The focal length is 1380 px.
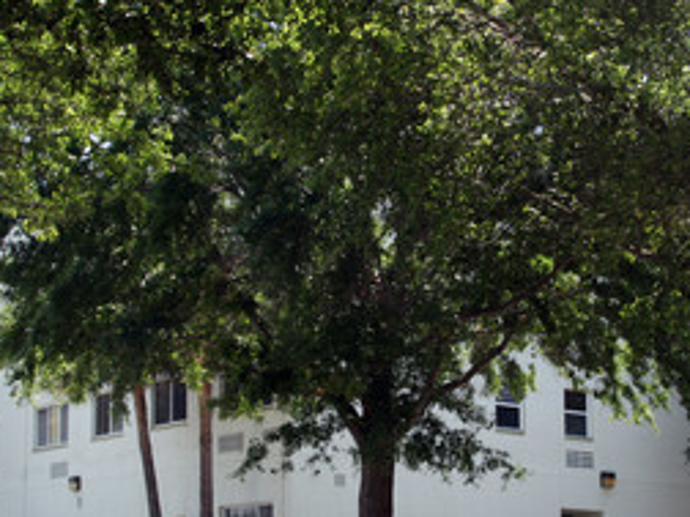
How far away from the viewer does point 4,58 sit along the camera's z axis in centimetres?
1229

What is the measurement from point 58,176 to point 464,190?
13.8ft

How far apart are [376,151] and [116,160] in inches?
120

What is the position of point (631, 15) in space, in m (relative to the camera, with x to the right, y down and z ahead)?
(2.46, -2.09, 11.83)

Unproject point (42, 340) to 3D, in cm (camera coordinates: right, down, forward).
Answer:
(-423, 116, 1953)

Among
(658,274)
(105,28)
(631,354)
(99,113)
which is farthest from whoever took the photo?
(631,354)

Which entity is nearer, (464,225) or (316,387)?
(464,225)

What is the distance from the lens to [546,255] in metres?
14.4

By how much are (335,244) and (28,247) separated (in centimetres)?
605

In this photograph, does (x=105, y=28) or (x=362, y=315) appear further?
(x=362, y=315)

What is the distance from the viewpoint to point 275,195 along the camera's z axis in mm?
17751

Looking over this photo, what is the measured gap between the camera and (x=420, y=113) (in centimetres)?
1353

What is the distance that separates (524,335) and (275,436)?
12.6 feet

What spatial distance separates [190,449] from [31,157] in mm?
20442

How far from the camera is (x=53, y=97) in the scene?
1291cm

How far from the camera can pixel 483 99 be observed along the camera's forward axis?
13238 mm

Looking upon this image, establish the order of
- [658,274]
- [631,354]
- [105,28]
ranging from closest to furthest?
[105,28], [658,274], [631,354]

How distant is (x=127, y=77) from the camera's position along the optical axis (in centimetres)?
1281

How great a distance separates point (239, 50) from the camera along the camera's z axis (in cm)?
1113

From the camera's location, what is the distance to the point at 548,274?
15720 millimetres

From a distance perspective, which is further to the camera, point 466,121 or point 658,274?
point 658,274

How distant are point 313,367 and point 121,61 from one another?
19.8 feet

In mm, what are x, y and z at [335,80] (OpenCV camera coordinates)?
(-81, -1617, 12647)
